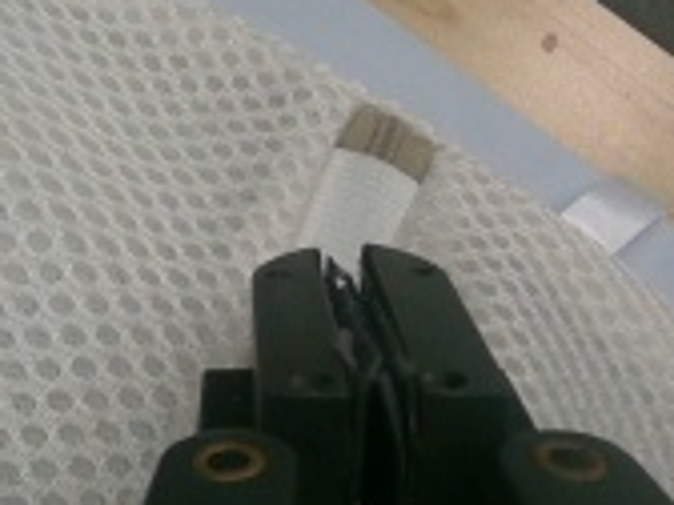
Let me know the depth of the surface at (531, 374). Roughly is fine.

~12 cm

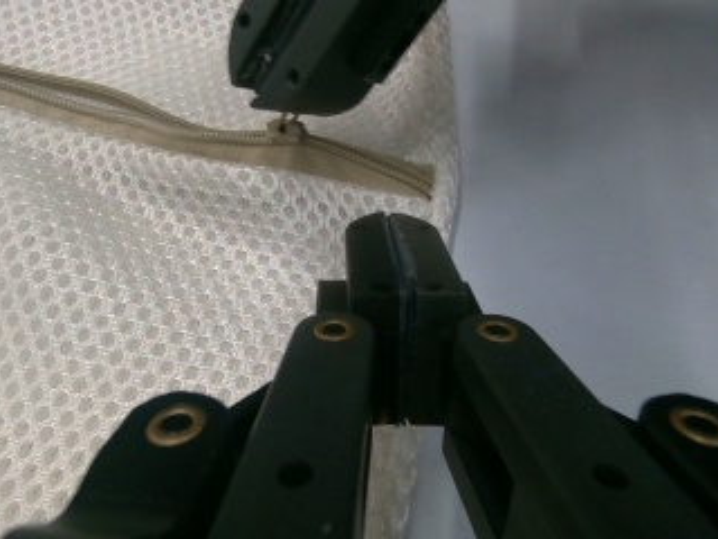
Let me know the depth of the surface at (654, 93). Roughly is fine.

~15 cm

